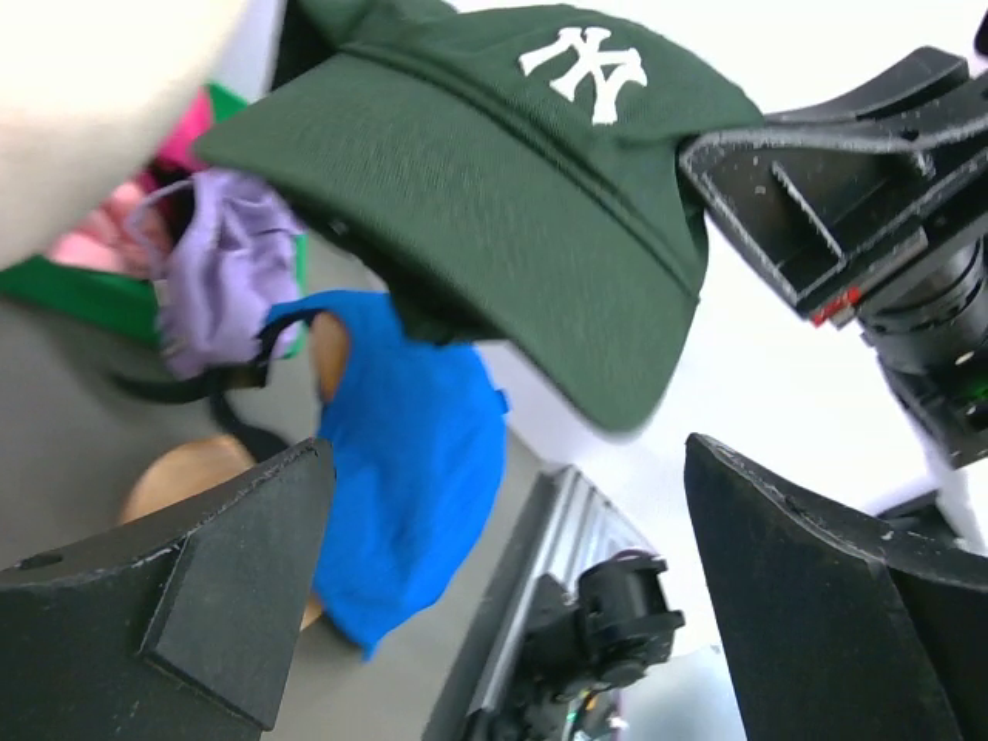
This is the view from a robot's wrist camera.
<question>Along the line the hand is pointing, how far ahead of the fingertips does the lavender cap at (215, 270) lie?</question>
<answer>Still 237 millimeters.</answer>
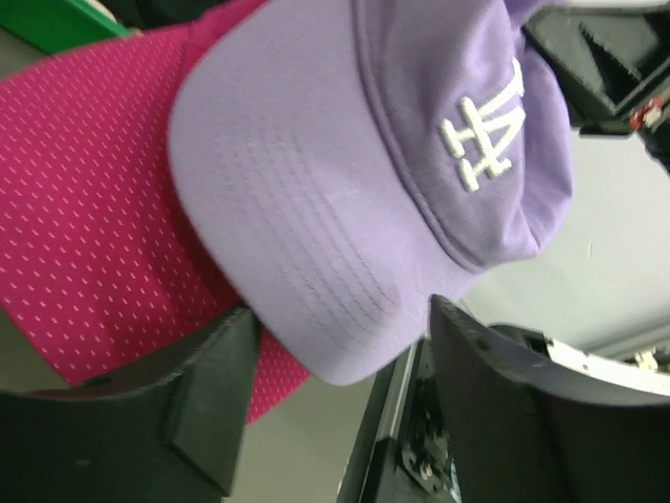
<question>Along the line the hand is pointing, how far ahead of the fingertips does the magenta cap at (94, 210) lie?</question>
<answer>Still 11 millimeters.</answer>
